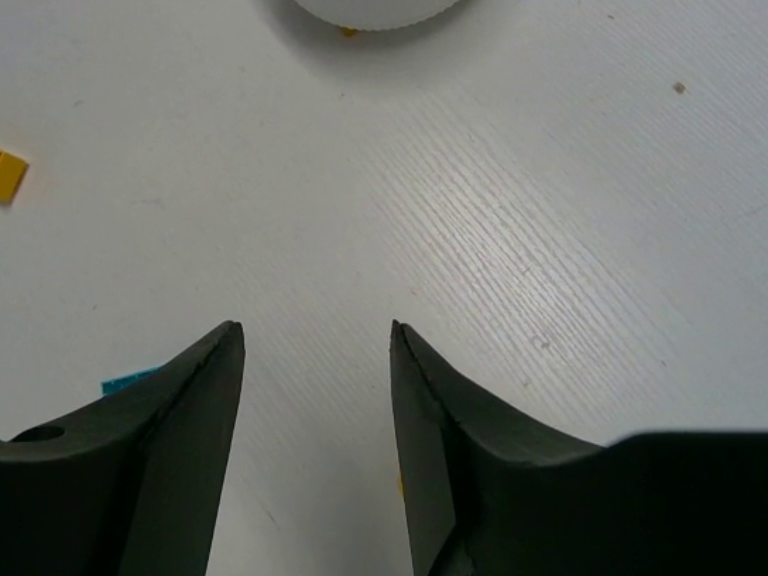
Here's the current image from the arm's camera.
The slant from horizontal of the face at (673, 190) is 0°.
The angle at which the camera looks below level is 79°.
